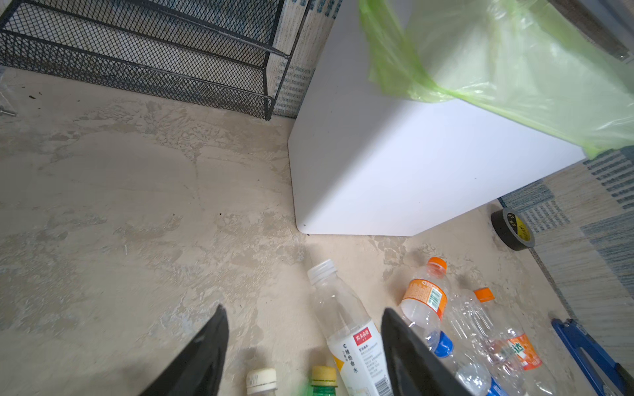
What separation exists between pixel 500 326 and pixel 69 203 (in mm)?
662

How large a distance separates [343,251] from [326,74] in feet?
0.86

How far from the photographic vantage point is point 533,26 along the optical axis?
4.75 inches

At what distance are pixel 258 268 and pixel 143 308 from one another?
135 millimetres

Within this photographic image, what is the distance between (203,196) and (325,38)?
33.4 cm

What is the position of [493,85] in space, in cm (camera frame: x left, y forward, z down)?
(-12.7, 14.9, -6.7)

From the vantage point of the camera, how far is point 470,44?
12.7 cm

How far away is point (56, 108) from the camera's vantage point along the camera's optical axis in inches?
12.55

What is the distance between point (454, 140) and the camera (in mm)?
197

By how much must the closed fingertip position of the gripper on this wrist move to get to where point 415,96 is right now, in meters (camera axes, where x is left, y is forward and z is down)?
(-0.080, 0.063, -0.114)

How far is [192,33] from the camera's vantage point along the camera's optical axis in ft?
1.15

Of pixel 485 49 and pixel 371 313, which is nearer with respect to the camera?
pixel 485 49

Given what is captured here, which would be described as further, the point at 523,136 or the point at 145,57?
the point at 145,57

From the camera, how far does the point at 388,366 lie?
8.8 centimetres

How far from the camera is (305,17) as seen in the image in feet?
1.18

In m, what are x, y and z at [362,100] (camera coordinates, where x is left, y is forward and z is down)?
(-0.055, 0.211, -0.081)

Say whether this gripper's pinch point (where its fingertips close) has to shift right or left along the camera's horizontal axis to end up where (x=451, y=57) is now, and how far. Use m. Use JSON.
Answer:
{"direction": "right", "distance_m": 0.091}

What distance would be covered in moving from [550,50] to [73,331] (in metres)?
0.44

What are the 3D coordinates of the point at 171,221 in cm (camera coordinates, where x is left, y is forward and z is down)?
(18.2, 30.4, 3.9)

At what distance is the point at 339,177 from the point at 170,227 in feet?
0.77

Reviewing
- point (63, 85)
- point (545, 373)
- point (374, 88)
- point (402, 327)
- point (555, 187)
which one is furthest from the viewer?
point (555, 187)

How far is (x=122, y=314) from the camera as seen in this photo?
24.1cm

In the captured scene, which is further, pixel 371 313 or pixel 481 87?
pixel 371 313

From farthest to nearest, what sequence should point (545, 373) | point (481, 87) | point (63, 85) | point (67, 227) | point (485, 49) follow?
point (545, 373), point (63, 85), point (67, 227), point (481, 87), point (485, 49)

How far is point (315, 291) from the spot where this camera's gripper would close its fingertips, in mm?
243

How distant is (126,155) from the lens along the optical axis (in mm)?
324

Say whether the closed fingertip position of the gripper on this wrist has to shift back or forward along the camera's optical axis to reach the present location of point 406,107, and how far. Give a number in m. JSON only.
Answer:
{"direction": "forward", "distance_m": 0.071}
